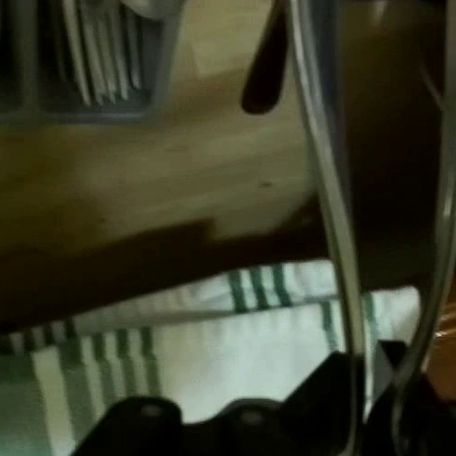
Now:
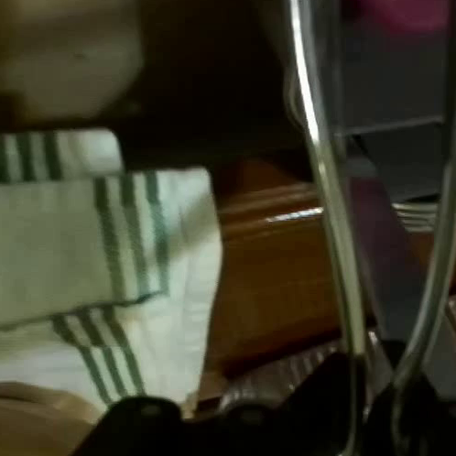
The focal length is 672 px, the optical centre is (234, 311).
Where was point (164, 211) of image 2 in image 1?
[379, 326]
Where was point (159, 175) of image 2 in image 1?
[374, 295]
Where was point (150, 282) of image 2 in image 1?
hidden
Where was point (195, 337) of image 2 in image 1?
hidden
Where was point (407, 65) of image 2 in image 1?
out of view
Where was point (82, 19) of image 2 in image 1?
[271, 155]
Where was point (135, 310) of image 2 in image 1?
hidden
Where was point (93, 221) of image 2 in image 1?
[320, 340]
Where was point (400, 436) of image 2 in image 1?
on the gripper
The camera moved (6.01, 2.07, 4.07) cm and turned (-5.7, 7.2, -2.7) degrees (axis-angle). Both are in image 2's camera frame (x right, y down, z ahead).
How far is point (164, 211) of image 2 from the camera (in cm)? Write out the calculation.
Match in image 1: (379, 326)
Lens distortion: small
Corrected for the turn = (379, 326) rotated by (5.7, -7.2, 2.7) degrees = (293, 264)
Shift in x = 293 - 164 = 129 px
Pixels from centre = 293 - 234 = 59 px
Depth = (focal length · move right - pixels from centre · move ahead) / shift = (672 · 6.01 - 59 · 4.07) / 129 = (4038.72 - 240.13) / 129 = 3798.59 / 129 = 29.4 cm
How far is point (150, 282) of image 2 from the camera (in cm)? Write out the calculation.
Match in image 1: hidden, so can't triangulate
Depth ≈ 31.7 cm
